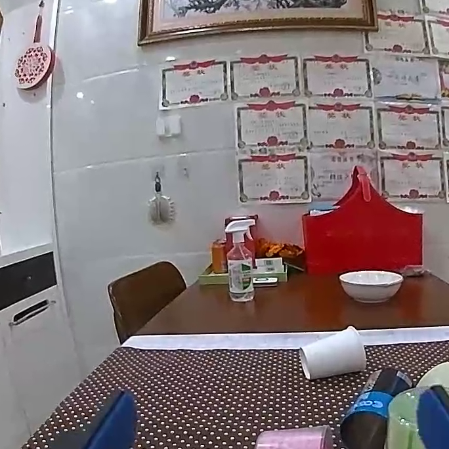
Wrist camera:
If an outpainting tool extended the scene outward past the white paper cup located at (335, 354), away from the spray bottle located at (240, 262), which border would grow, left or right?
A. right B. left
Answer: A
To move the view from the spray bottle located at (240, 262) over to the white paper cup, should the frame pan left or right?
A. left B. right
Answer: B
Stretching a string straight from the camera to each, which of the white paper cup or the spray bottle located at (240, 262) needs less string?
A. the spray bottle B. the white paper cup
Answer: B
